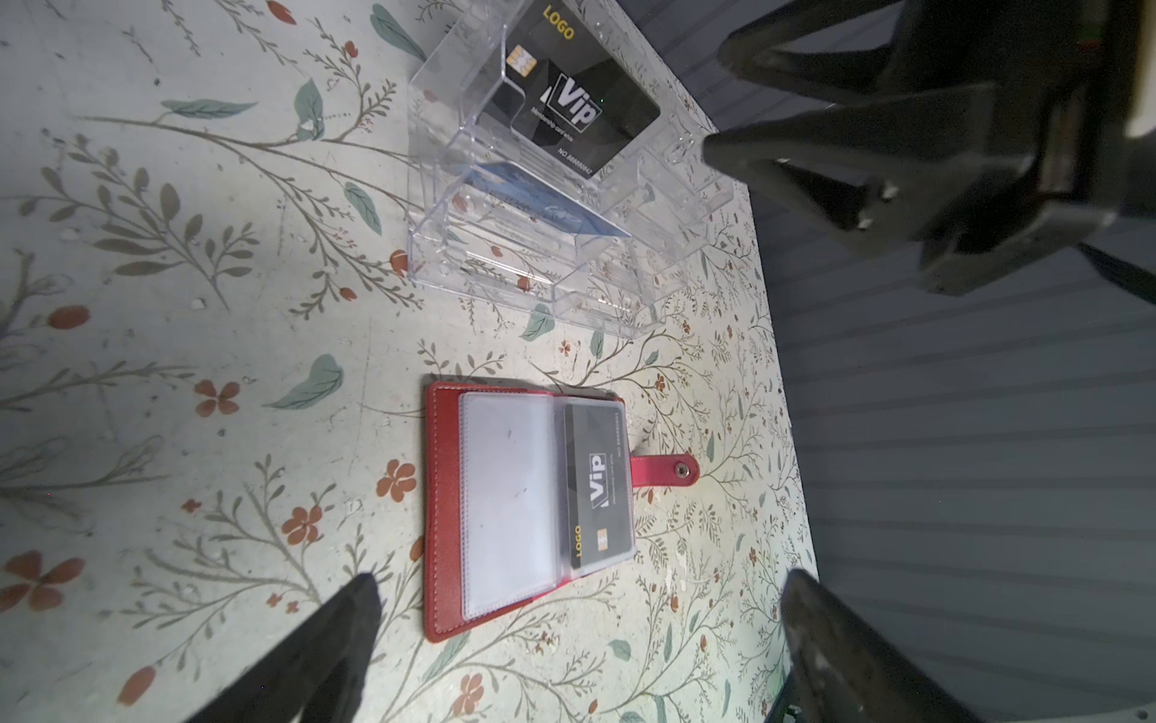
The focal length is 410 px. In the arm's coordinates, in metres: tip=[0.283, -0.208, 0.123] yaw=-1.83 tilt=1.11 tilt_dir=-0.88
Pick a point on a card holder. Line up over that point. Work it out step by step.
Card holder: at (495, 500)
Where the gripper would land: (371, 562)
Gap right in the image ≈ 0.050 m
Gap up in the image ≈ 0.024 m
Image right, in the arm's axes = (cos(yaw), sin(yaw)) = (cos(-1.83), sin(-1.83)) = (-0.256, -0.967)
Image up, in the arm's axes = (-sin(yaw), cos(yaw)) = (0.967, -0.256)
Move = gap right × image right + gap up × image up = 0.050 × (-0.256, -0.967) + 0.024 × (0.967, -0.256) = (0.010, -0.054) m
New position = tip + move = (0.283, -0.208) + (0.010, -0.054) = (0.293, -0.262) m
Length of the move = √(0.010² + (-0.054)²) = 0.055 m
Already lined up (within 0.02 m)? 0.055 ≥ 0.02, so no
